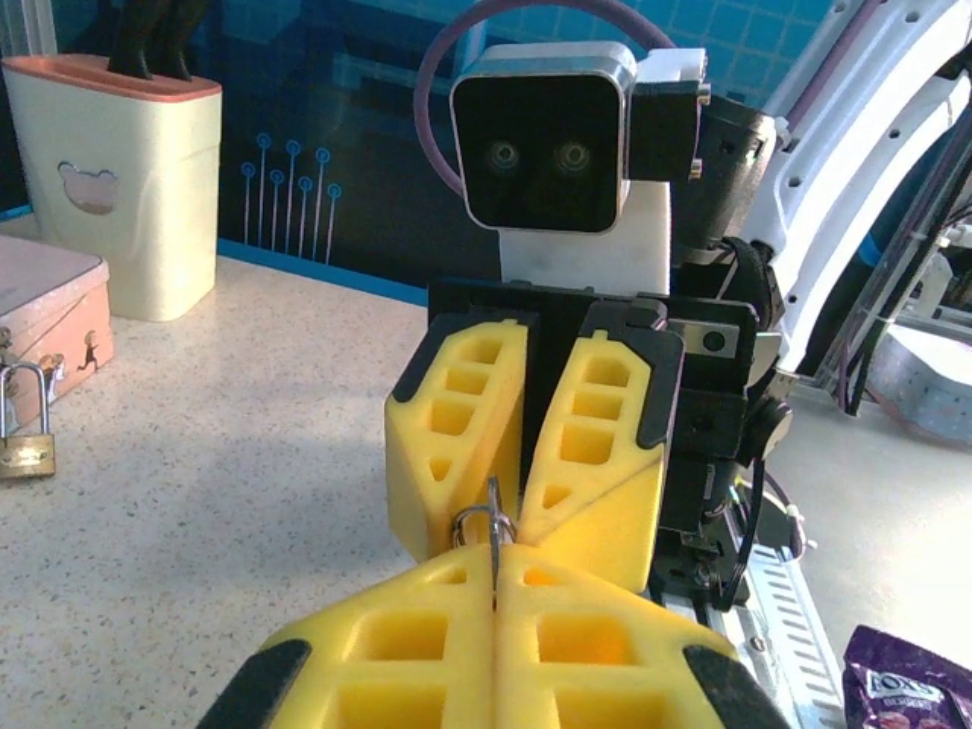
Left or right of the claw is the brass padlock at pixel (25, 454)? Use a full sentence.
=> With respect to the fingers, the brass padlock at pixel (25, 454) is located on the left.
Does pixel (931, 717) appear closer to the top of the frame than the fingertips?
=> No.
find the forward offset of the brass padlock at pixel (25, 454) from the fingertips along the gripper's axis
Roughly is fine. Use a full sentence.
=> The gripper's remaining advance to be level with the brass padlock at pixel (25, 454) is 22 centimetres.
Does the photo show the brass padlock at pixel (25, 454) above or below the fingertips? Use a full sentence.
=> In the photo, the brass padlock at pixel (25, 454) is above the fingertips.
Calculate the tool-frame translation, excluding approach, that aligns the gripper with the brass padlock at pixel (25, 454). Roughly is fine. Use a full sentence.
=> Move the gripper 29 centimetres to the left and 14 centimetres down.
